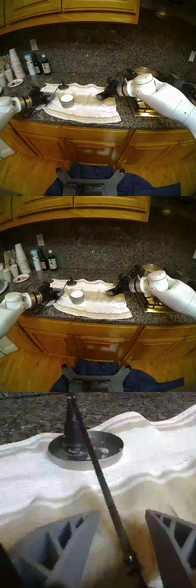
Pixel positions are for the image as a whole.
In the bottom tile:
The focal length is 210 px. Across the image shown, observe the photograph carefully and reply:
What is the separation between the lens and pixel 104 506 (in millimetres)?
164

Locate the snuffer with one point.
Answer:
[71, 423]

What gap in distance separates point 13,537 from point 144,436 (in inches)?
7.46

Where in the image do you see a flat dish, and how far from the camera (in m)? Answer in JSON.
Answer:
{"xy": [108, 450], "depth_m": 0.226}

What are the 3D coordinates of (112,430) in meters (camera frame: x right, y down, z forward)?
(0.018, -0.077, 0.265)

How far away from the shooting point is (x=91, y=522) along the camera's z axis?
11.1cm

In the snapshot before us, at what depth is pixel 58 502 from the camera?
168 mm

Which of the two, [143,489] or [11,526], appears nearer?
[11,526]

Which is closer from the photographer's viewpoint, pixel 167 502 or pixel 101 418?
pixel 167 502

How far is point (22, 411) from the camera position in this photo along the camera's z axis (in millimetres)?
361

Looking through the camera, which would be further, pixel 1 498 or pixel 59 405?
pixel 59 405

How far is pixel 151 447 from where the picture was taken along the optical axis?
9.38 inches

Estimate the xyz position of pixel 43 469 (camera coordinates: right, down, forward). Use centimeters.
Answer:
(-5.3, -1.9, 20.3)

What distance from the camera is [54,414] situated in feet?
1.142

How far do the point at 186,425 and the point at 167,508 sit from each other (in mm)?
193

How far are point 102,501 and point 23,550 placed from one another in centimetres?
9.3

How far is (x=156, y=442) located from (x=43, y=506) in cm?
15.4

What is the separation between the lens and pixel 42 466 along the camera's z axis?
8.12 inches

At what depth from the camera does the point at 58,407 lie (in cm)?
38.0
